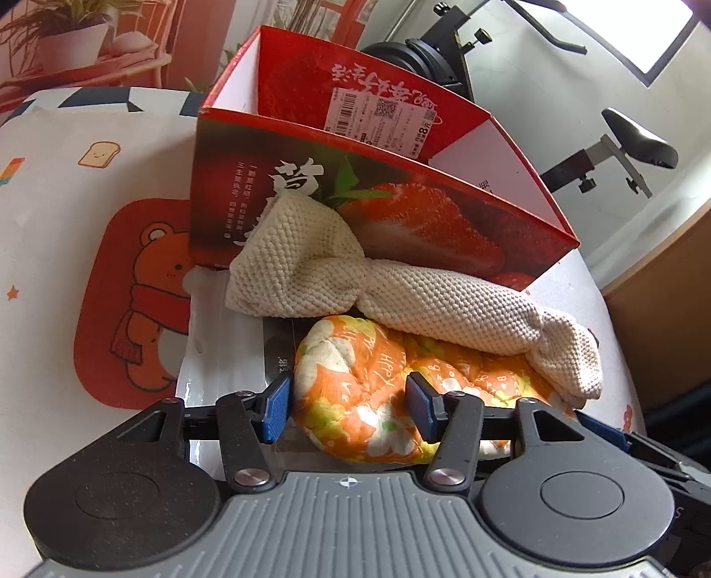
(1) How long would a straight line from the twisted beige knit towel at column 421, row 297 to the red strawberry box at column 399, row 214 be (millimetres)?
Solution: ~52 millimetres
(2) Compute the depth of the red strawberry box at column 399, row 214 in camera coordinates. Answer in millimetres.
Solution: ~186 millimetres
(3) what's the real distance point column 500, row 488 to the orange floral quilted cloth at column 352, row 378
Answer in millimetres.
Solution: ~91 millimetres
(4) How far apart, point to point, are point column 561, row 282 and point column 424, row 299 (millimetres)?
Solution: ~374 millimetres
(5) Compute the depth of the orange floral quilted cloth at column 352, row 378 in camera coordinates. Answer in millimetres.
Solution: ~139 millimetres
